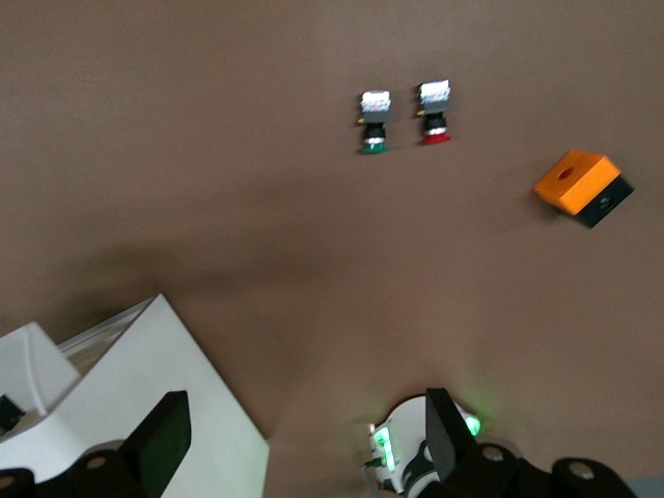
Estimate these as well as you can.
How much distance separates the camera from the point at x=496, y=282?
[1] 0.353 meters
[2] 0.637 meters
2
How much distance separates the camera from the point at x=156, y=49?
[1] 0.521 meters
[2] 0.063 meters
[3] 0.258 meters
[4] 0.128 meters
1
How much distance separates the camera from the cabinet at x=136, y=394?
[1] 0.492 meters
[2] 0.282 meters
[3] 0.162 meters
1
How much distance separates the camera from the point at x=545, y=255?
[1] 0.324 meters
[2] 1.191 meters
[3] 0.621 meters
3
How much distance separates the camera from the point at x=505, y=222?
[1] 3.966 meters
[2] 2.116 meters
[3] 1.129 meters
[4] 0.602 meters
4
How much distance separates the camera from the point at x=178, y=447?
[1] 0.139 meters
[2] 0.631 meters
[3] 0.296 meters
1
